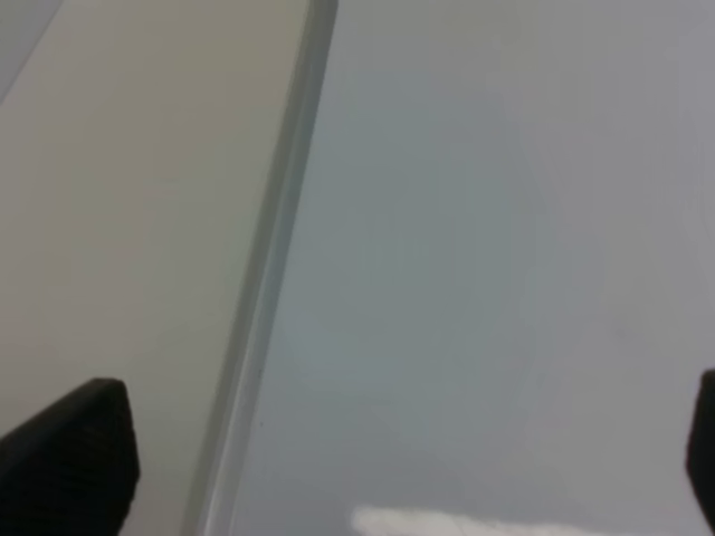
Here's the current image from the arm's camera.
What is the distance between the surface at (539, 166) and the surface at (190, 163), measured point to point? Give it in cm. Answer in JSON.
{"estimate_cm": 24.8}
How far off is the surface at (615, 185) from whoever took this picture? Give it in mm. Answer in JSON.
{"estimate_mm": 458}
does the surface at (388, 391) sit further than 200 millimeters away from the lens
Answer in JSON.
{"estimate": true}
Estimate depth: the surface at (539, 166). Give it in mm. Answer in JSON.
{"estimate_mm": 469}
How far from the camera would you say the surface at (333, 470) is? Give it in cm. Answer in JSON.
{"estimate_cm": 38.9}
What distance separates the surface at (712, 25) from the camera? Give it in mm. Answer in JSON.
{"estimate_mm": 515}
